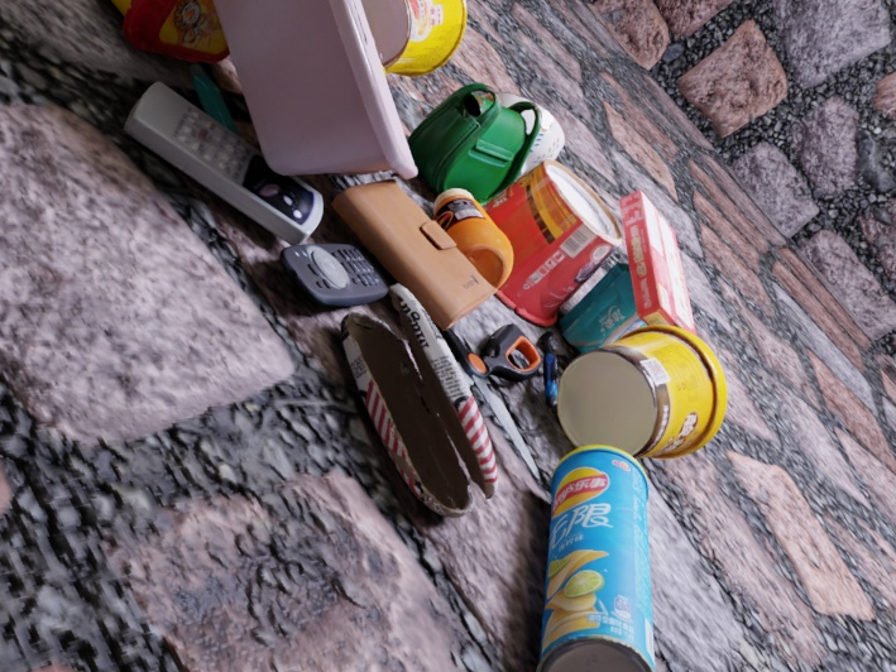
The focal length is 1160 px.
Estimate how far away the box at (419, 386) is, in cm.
75.8
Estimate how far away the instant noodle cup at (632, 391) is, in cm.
98.7
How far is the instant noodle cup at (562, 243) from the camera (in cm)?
111.2
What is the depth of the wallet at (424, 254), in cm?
91.2
